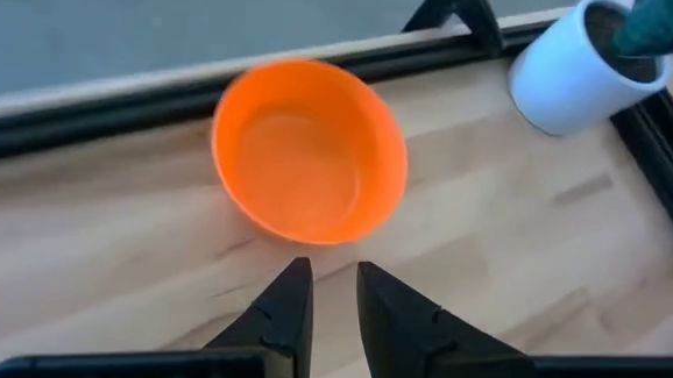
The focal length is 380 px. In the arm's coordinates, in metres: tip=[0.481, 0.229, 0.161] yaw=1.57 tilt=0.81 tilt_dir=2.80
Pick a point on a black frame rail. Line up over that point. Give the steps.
Black frame rail: pixel (70, 120)
Spot straight below the gripper: (249, 326)
Gap right in the picture: about -0.117 m
Gap up in the picture: about 0.113 m
Picture right, in the arm's axes = (cos(yaw), sin(yaw)) = (cos(1.57), sin(1.57)) = (0.001, 1.000)
Picture up, in the arm's axes = (-sin(yaw), cos(yaw)) = (-1.000, 0.001)
Move = gap right * picture right + gap up * picture up = -0.117 * (0.001, 1.000) + 0.113 * (-1.000, 0.001) = (-0.113, -0.117) m
New position = tip + move = (0.481, 0.229) + (-0.113, -0.117) = (0.368, 0.112) m
Distance to move = sqrt((-0.113)^2 + (-0.117)^2) = 0.163 m
Lined up to begin with (within 0.02 m)? 0.163 >= 0.02, so no
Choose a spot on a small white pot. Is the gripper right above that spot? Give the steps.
Small white pot: pixel (575, 68)
Spot straight below the gripper: (249, 326)
Gap right in the picture: about 0.234 m
Gap up in the picture: about 0.194 m
Picture right, in the arm's axes = (cos(yaw), sin(yaw)) = (cos(1.57), sin(1.57)) = (0.001, 1.000)
Picture up, in the arm's axes = (-sin(yaw), cos(yaw)) = (-1.000, 0.001)
Move = gap right * picture right + gap up * picture up = 0.234 * (0.001, 1.000) + 0.194 * (-1.000, 0.001) = (-0.194, 0.234) m
New position = tip + move = (0.481, 0.229) + (-0.194, 0.234) = (0.287, 0.463) m
Distance to move = sqrt((-0.194)^2 + 0.234^2) = 0.304 m
Lined up (within 0.02 m)? 0.304 >= 0.02, so no
